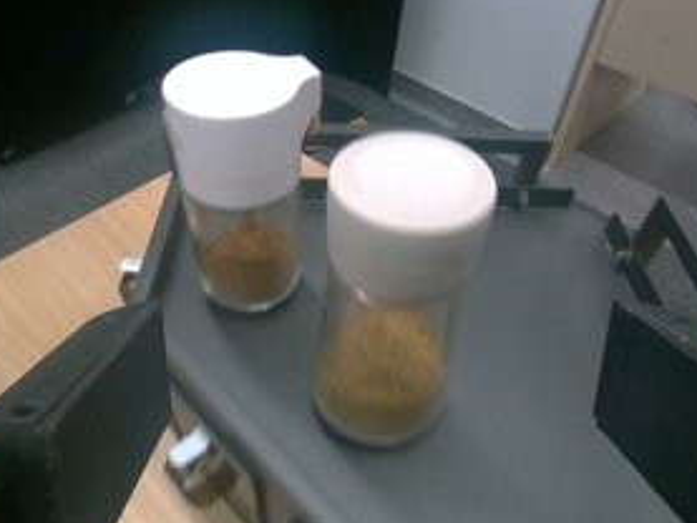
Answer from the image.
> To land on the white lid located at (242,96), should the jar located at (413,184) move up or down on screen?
up
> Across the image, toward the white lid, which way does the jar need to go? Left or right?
left
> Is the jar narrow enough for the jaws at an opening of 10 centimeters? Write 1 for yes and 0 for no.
1
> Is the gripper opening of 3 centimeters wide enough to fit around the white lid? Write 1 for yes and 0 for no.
0
